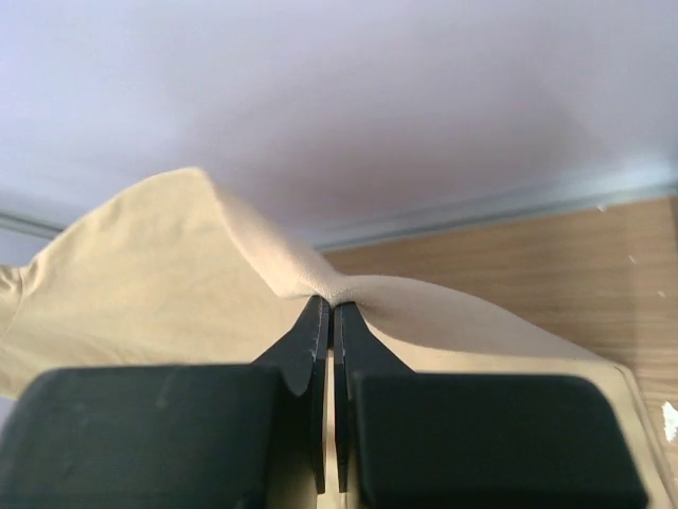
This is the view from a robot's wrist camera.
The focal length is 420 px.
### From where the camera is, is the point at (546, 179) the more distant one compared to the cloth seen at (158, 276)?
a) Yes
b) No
a)

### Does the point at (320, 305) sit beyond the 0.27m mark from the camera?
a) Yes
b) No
b)

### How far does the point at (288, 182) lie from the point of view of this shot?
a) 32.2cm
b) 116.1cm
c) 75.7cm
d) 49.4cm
d)

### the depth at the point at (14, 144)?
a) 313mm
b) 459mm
b)

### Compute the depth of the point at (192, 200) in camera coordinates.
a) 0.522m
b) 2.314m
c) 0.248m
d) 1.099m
c)

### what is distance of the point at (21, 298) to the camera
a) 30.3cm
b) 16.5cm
a)

